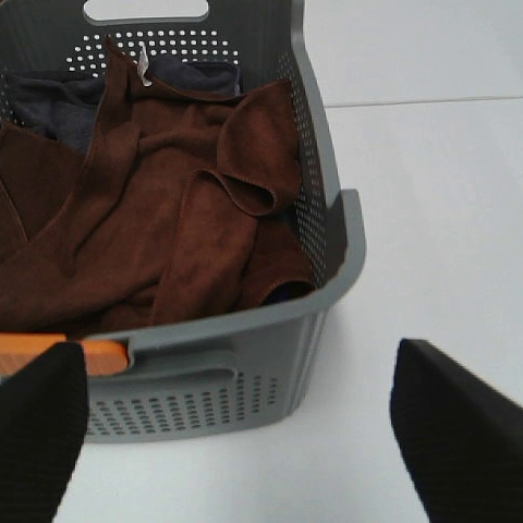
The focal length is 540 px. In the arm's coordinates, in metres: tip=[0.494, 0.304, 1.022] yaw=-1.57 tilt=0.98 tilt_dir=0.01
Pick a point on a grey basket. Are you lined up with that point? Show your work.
Grey basket: at (227, 373)
Where the gripper would land if lowered vertically: below the image
Offset right in the image ≈ -0.004 m
Offset up in the image ≈ 0.064 m
Image right, in the arm's axes = (cos(yaw), sin(yaw)) = (cos(-1.57), sin(-1.57)) = (0.001, -1.000)
Image up, in the arm's axes = (-sin(yaw), cos(yaw)) = (1.000, 0.001)
Move = offset right × image right + offset up × image up = -0.004 × (0.001, -1.000) + 0.064 × (1.000, 0.001) = (0.064, 0.004) m
New position = tip + move = (0.494, 0.304) + (0.064, 0.004) = (0.558, 0.308) m
Length of the move = √(0.064² + 0.004²) = 0.064 m
Lined up (within 0.02 m)? 0.064 ≥ 0.02, so no
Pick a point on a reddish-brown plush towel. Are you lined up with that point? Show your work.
Reddish-brown plush towel: at (155, 229)
Where the gripper would land if lowered vertically: below the image
Offset right in the image ≈ -0.058 m
Offset up in the image ≈ 0.187 m
Image right, in the arm's axes = (cos(yaw), sin(yaw)) = (cos(-1.57), sin(-1.57)) = (0.001, -1.000)
Image up, in the arm's axes = (-sin(yaw), cos(yaw)) = (1.000, 0.001)
Move = offset right × image right + offset up × image up = -0.058 × (0.001, -1.000) + 0.187 × (1.000, 0.001) = (0.187, 0.058) m
New position = tip + move = (0.494, 0.304) + (0.187, 0.058) = (0.681, 0.362) m
Length of the move = √(0.187² + 0.058²) = 0.196 m
Lined up (within 0.02 m)? 0.196 ≥ 0.02, so no
